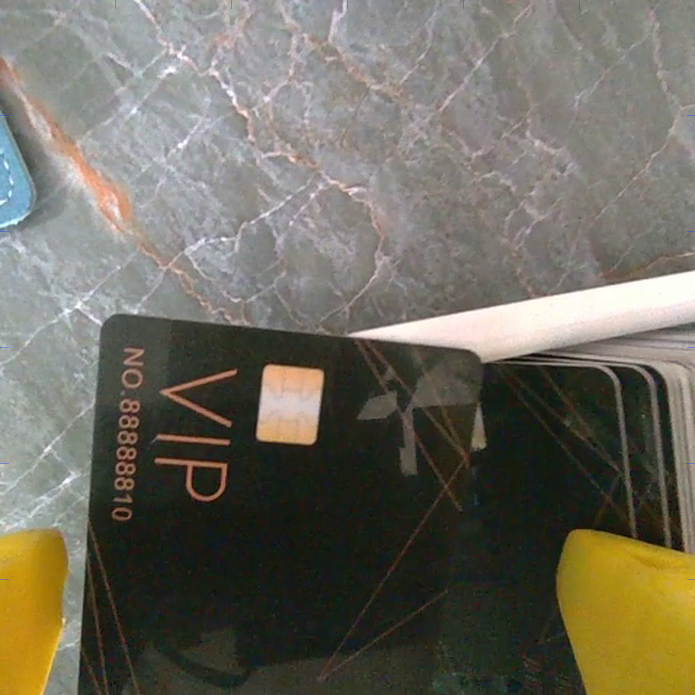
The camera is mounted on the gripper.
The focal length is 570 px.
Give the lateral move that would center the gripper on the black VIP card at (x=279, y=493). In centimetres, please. 0.5 centimeters left
